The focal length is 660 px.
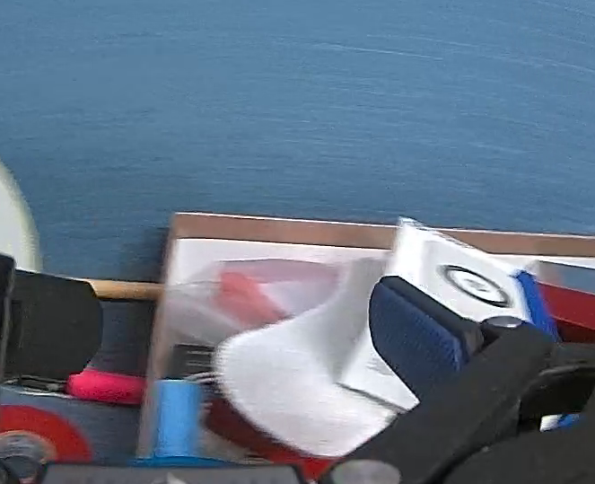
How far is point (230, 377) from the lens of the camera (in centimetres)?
20.5

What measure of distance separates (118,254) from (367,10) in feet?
0.675

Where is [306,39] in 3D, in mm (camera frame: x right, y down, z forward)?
(7, -116, 378)

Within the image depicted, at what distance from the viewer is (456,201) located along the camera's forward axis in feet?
1.351

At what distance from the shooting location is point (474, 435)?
7.4 cm

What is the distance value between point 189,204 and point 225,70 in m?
0.079

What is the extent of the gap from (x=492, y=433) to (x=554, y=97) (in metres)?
0.388

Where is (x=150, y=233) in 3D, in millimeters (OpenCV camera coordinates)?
(-83, -5, 378)

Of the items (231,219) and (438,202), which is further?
(438,202)

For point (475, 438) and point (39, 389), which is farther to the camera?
point (39, 389)

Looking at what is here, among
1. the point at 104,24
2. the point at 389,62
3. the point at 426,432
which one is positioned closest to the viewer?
the point at 426,432

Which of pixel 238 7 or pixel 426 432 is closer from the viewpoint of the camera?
pixel 426 432

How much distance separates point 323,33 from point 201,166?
10.6 cm

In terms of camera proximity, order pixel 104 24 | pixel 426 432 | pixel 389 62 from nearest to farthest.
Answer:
pixel 426 432 < pixel 104 24 < pixel 389 62

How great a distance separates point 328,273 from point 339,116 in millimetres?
115

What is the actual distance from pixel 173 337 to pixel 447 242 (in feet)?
0.417

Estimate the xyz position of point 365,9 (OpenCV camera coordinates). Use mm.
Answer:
(44, -137, 385)

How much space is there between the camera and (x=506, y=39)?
40.7 cm

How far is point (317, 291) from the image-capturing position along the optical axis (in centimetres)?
29.5

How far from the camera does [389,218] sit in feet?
1.327

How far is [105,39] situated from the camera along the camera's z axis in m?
0.352

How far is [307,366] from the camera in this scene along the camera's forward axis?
22.7 cm

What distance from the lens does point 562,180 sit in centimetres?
42.6
